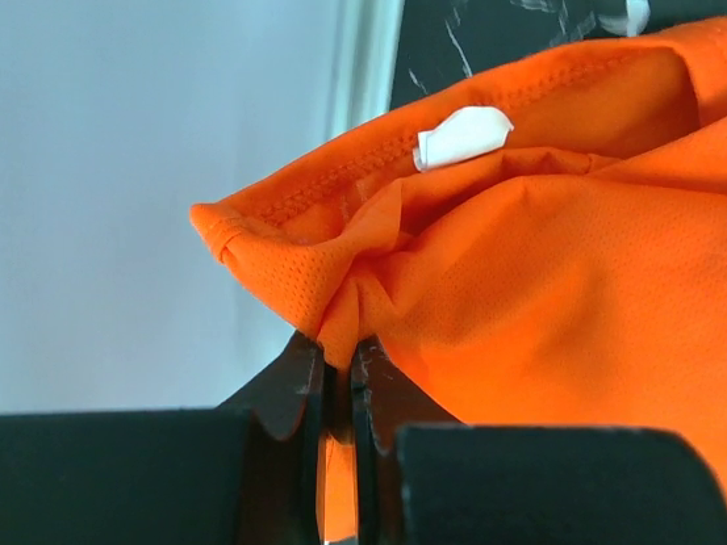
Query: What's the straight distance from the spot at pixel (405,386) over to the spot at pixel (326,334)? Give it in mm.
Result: Estimated: 26 millimeters.
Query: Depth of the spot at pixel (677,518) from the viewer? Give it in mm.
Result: About 31 millimeters from the camera.
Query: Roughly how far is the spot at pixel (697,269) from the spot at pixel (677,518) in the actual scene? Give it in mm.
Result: Just about 118 millimeters.
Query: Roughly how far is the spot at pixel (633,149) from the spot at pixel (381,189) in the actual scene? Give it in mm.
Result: approx 74 millimeters
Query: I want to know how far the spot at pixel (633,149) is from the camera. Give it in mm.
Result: Roughly 148 millimeters from the viewpoint.
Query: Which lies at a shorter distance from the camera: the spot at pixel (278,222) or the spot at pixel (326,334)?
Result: the spot at pixel (326,334)
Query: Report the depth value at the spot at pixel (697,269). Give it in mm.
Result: The spot at pixel (697,269) sits about 129 millimeters away.
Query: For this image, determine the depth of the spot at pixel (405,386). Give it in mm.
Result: Roughly 93 millimeters from the viewpoint.
